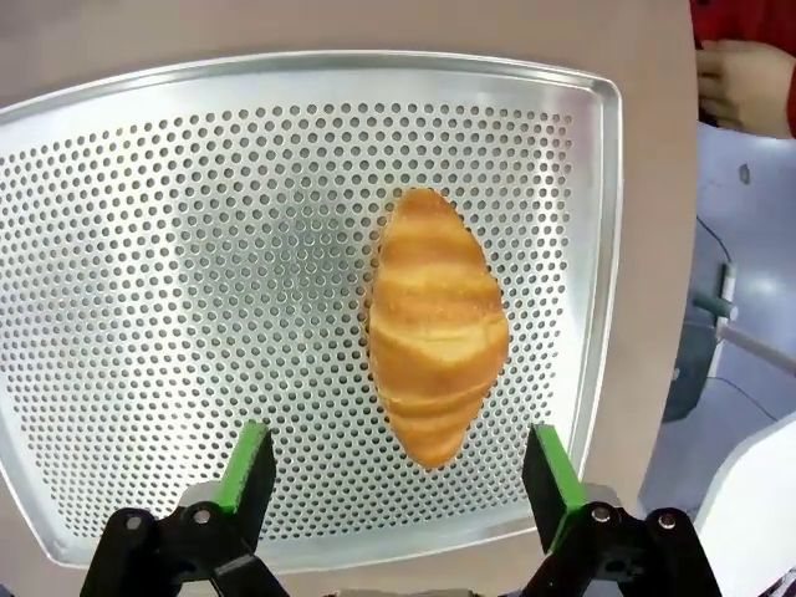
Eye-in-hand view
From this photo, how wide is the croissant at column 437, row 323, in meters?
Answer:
0.066 meters
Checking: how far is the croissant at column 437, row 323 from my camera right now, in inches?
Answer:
7.6 inches
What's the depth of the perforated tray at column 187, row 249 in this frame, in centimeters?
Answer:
20.4 centimeters
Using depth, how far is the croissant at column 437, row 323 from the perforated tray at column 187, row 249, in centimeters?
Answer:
12.6 centimeters
